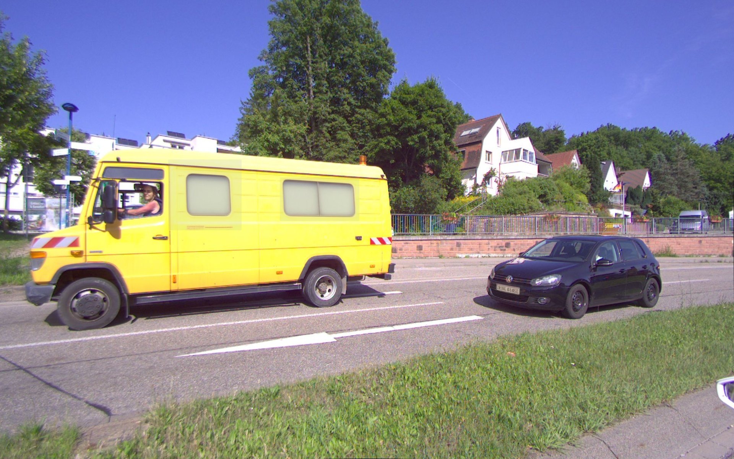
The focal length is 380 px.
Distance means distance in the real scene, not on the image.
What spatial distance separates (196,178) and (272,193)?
7.09 ft

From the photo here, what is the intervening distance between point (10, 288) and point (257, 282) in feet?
18.5

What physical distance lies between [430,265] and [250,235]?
962cm

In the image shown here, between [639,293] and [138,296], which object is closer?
[138,296]

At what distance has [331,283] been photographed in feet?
24.7

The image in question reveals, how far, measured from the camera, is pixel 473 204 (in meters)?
32.0

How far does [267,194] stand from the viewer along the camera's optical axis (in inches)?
267

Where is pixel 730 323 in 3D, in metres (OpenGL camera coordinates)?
(5.15, -1.25, -5.37)

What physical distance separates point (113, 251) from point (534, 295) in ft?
22.8

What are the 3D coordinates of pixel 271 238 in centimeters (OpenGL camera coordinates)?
(-176, -11, -677)

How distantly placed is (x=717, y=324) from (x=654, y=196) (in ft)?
238

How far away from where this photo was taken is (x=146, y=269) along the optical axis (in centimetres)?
581

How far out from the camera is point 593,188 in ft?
200

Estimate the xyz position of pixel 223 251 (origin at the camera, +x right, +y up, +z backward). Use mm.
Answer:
(-2468, -316, -6363)

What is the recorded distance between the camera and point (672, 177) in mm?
70094

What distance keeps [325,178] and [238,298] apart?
3.03 metres

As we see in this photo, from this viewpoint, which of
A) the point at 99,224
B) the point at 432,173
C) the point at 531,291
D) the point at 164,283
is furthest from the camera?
the point at 432,173

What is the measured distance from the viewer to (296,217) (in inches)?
277

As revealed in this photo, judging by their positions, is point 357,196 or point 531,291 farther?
point 357,196

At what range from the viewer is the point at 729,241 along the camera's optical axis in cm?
2677

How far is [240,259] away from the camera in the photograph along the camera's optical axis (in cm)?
648

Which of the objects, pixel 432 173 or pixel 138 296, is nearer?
pixel 138 296

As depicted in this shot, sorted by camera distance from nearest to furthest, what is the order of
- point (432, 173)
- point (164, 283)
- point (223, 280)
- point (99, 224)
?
1. point (99, 224)
2. point (164, 283)
3. point (223, 280)
4. point (432, 173)
